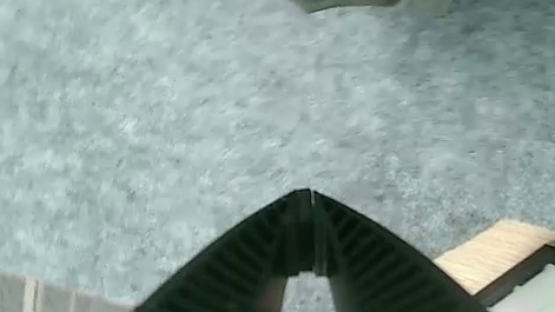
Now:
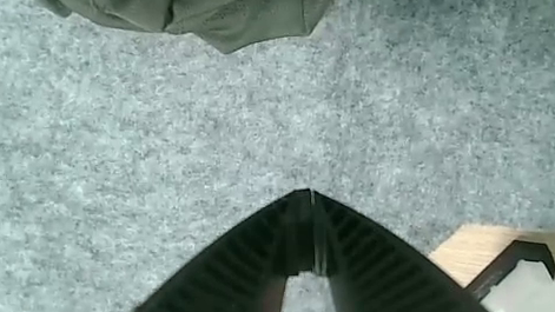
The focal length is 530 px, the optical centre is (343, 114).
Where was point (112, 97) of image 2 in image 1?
[183, 39]
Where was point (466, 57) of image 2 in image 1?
[537, 53]
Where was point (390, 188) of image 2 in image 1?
[437, 173]
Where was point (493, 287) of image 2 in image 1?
[516, 287]
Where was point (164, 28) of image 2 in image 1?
out of view
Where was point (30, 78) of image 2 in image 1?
[107, 6]
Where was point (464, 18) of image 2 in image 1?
[544, 15]
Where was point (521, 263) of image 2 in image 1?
[549, 267]
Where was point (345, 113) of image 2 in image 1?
[408, 91]
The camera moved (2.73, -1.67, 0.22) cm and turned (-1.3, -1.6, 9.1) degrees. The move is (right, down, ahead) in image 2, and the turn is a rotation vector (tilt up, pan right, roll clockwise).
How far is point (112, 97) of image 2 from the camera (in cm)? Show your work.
In image 1: (183, 39)
Lens distortion: small
Corrected for the turn = (183, 39) rotated by (1.3, 1.6, -9.1) degrees = (188, 52)
Parallax in x = 188 − 112 = 76 px
Pixels from centre = 188 − 343 = -155 px
Depth = (focal length × move right − pixels from centre × move ahead) / parallax = (530 × 2.73 − (-155) × 0.22) / 76 = (1446.9 − (-34.1)) / 76 = 1481 / 76 = 19.5 cm
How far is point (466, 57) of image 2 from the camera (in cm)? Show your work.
In image 1: (537, 53)
Lens distortion: small
Corrected for the turn = (537, 53) rotated by (1.3, 1.6, -9.1) degrees = (541, 9)
Parallax in x = 541 − 466 = 75 px
Pixels from centre = 541 − 343 = 198 px
Depth = (focal length × move right − pixels from centre × move ahead) / parallax = (530 × 2.73 − 198 × 0.22) / 75 = (1446.9 − 43.56) / 75 = 1403.34 / 75 = 18.7 cm
